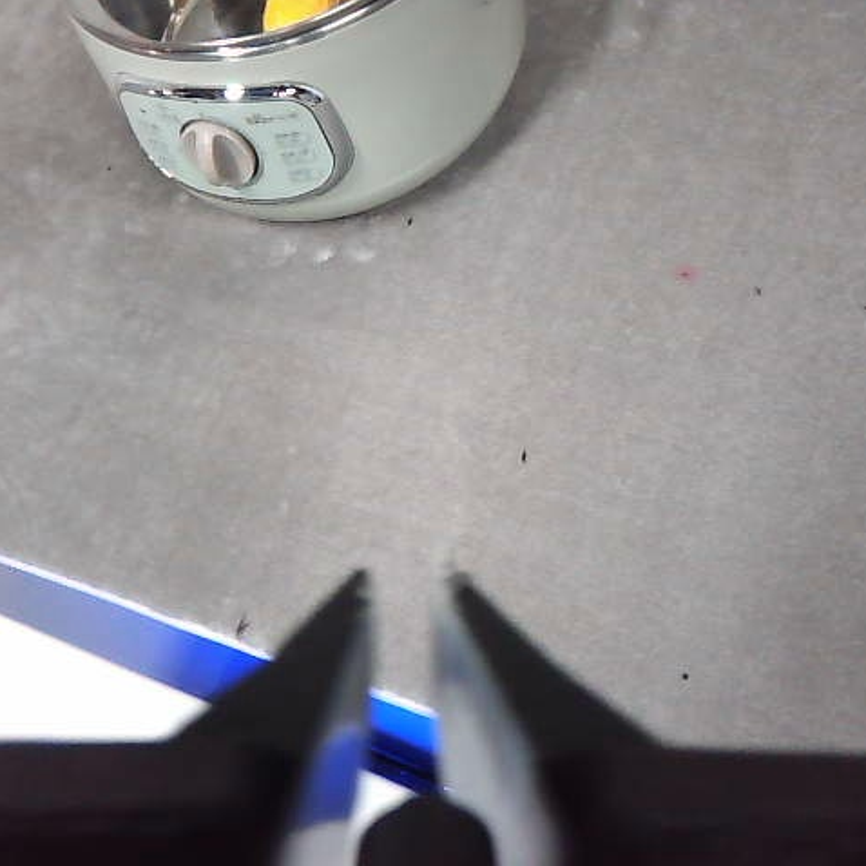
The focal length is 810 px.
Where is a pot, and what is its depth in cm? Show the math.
Position in the image: (401, 105)
Edge pixels: (122, 109), (497, 109)
Size in the image = 497 − 122 = 375 px
Actual size ≈ 20.3 cm
Distance = focal length × actual size / size in the image = 810 × 20.3 / 375 = 43.8 cm
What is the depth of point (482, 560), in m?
0.389
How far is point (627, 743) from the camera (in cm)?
8.2
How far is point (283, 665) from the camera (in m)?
0.095
